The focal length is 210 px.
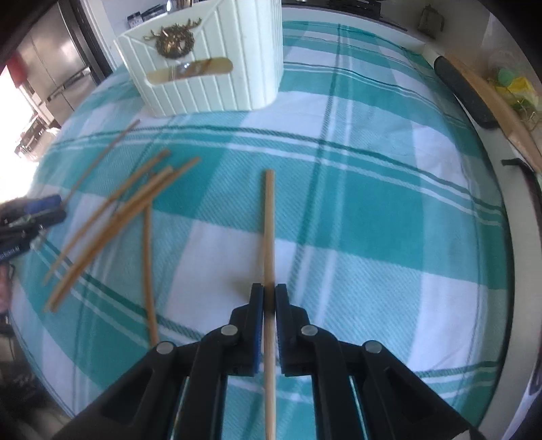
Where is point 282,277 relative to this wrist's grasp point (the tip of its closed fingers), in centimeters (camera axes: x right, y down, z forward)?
(0.8, -0.9, 0.1)

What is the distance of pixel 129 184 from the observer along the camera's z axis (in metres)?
0.162

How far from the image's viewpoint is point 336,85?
19.8 centimetres

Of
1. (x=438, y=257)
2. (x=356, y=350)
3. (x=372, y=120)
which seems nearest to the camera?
(x=356, y=350)

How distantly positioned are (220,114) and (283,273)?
0.562 feet

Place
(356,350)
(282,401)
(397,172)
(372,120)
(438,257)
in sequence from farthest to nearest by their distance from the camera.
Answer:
(372,120) → (397,172) → (438,257) → (282,401) → (356,350)

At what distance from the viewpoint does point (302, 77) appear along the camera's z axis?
0.678 feet

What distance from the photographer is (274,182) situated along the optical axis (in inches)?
6.07

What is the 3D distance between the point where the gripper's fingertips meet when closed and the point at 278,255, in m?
0.024

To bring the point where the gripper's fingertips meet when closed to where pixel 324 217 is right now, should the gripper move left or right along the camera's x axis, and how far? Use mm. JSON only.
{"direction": "right", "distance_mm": 38}

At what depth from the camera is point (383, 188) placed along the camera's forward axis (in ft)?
0.483

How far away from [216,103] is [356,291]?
0.211m

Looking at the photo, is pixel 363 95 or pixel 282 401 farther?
pixel 363 95

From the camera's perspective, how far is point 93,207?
0.161 m

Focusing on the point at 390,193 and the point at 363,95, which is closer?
the point at 390,193

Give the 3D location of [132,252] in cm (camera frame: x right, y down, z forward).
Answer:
(-10.9, 1.4, 14.1)

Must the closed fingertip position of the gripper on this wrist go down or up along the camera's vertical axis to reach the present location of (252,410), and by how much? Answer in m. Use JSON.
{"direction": "down", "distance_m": 0.079}

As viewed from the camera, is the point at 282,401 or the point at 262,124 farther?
the point at 262,124

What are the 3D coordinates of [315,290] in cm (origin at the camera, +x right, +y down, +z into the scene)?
(3.0, 3.5, 12.6)

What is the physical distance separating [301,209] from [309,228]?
15mm

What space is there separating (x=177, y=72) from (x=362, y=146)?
0.621 ft

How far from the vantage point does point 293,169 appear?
157 mm

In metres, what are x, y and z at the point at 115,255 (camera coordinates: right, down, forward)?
(-0.129, 0.018, 0.142)

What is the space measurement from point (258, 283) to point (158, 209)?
10.3 cm

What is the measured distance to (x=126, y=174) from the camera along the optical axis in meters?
0.170

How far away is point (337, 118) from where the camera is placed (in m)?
0.176

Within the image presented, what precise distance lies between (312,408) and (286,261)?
0.103 metres
